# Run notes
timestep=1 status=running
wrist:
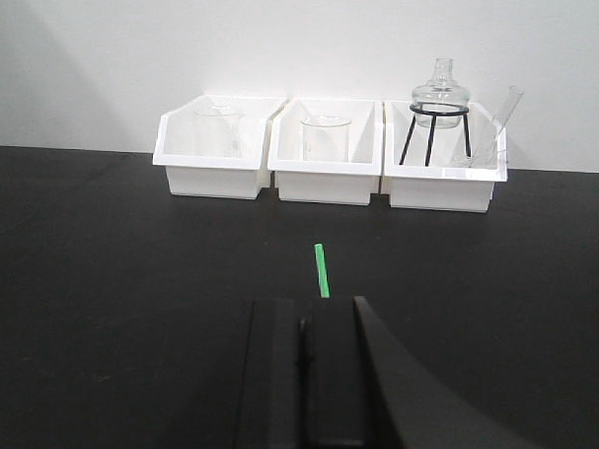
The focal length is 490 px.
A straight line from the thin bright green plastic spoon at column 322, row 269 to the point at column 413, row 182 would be 8.7 inches long.
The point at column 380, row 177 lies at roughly 27.2 inches from the camera.
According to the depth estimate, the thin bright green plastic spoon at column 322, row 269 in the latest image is 19.7 inches from the camera.
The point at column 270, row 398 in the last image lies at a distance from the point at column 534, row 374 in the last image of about 14.0 inches.
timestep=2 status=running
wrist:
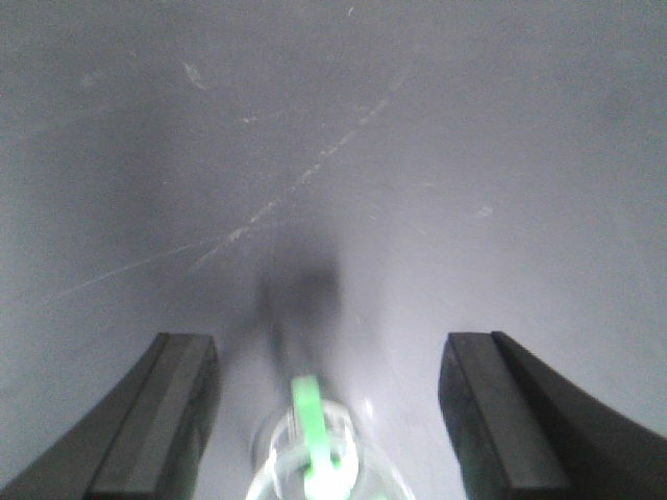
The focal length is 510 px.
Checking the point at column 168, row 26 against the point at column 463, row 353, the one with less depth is the point at column 463, row 353.
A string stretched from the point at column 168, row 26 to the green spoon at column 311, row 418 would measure 6.4 inches.
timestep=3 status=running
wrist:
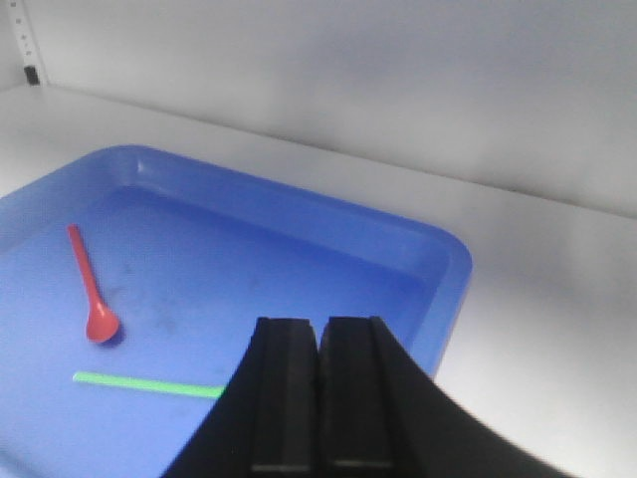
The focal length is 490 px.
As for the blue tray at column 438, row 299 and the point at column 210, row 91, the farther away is the point at column 210, row 91.
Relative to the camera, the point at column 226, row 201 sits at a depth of 15.6 inches.
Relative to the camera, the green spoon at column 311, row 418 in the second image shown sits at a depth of 7.5 inches.
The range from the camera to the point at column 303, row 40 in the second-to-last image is 8.4 inches.
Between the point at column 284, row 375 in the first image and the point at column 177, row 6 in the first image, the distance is 33.1 inches.
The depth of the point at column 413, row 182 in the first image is 25.4 inches.
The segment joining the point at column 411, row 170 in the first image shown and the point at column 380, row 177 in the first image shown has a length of 2.8 inches.
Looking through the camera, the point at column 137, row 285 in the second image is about 7.7 inches away.
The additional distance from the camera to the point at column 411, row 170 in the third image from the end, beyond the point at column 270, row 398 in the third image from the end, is 21.5 inches.
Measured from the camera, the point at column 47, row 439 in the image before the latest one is 7.3 inches away.
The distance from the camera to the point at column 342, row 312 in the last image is 12.3 inches.
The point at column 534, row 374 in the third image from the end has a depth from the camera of 14.8 inches.
